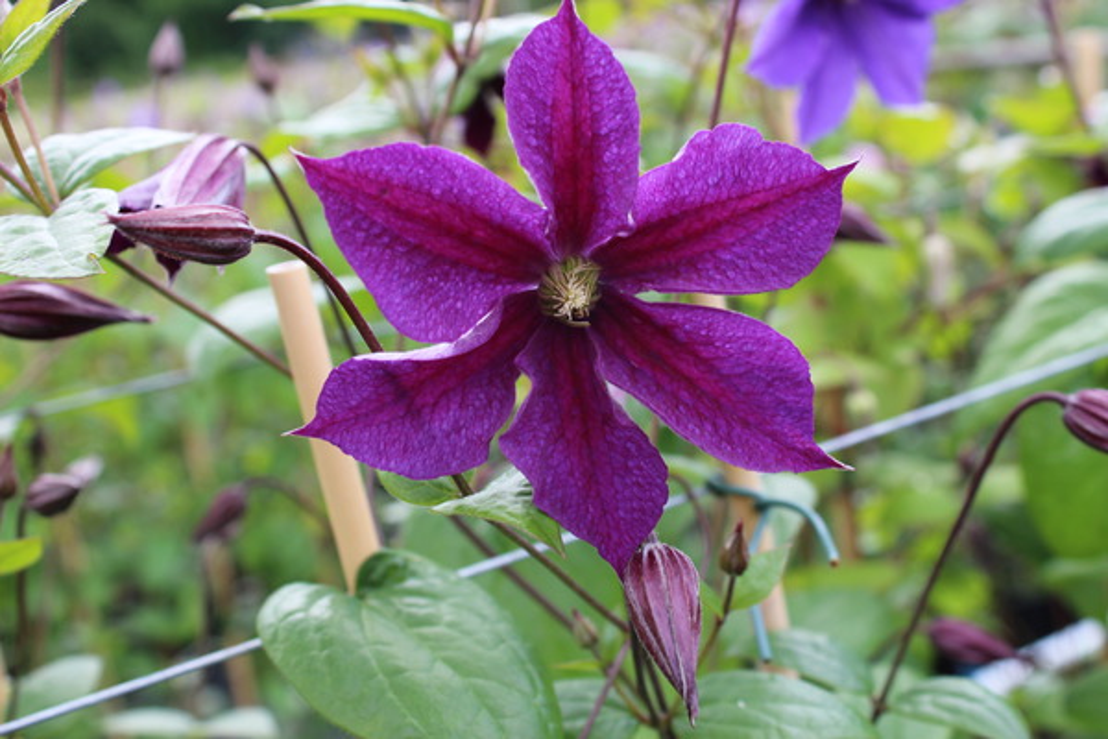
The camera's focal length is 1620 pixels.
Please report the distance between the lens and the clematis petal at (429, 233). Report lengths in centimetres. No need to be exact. 37 centimetres.
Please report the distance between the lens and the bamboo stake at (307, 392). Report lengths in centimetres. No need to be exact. 46 centimetres.
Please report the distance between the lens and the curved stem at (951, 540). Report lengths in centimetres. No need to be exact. 48 centimetres.
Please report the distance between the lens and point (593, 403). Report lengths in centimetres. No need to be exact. 38 centimetres.
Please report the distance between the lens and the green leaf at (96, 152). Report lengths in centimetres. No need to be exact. 43 centimetres.
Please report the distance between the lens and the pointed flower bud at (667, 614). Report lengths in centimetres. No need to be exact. 37 centimetres.
